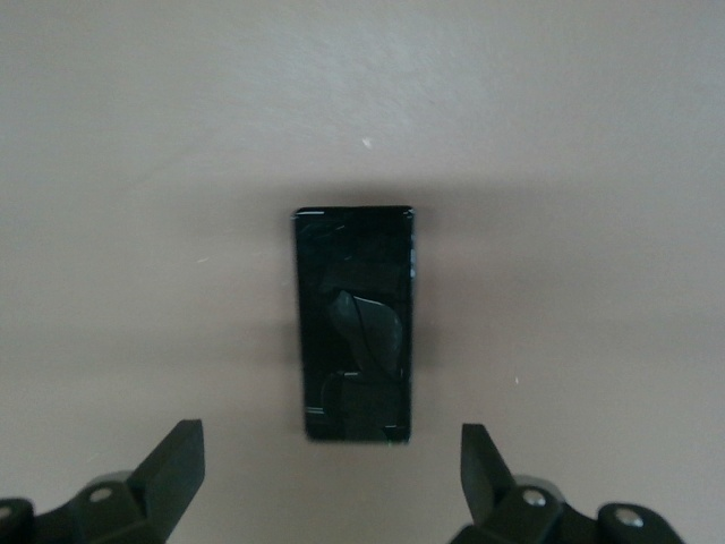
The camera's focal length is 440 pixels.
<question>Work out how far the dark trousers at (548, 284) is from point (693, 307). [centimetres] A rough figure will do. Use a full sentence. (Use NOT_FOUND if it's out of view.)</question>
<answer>NOT_FOUND</answer>
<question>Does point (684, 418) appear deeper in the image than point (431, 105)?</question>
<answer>yes</answer>
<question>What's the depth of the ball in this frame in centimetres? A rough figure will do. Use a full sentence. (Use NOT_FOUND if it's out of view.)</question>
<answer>NOT_FOUND</answer>
